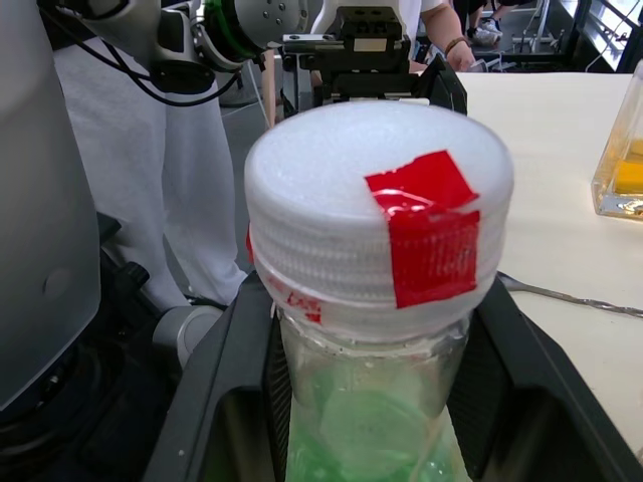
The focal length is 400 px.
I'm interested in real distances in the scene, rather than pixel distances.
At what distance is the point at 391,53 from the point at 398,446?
20.0cm

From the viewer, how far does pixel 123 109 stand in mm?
635

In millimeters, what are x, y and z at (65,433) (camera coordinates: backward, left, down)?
(-334, 219, 168)

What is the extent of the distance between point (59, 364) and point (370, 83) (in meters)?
0.334

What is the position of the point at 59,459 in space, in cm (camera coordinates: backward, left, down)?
(-32.8, 22.0, 18.7)

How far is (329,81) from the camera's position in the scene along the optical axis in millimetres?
221

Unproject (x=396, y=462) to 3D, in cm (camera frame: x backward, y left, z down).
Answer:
(-8.1, -1.6, 4.7)

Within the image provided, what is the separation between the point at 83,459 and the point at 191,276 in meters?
0.801

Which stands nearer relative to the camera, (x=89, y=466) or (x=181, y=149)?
(x=89, y=466)

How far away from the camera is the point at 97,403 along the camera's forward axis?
14.04 inches

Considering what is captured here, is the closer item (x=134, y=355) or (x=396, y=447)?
(x=396, y=447)

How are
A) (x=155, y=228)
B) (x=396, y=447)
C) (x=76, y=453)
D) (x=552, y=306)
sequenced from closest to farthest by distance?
1. (x=396, y=447)
2. (x=552, y=306)
3. (x=76, y=453)
4. (x=155, y=228)

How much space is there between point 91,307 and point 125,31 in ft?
0.726

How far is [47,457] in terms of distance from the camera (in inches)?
12.74

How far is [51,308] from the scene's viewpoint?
281mm

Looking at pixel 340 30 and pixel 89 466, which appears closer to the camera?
pixel 340 30

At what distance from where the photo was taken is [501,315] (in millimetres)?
65

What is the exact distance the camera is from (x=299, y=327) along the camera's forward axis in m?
0.063

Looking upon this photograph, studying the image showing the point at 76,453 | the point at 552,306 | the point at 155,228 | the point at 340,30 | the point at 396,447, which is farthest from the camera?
the point at 155,228

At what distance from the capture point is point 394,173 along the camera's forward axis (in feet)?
0.187

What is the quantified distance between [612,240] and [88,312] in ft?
1.413

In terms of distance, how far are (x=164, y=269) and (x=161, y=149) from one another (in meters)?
0.283

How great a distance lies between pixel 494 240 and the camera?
0.058m
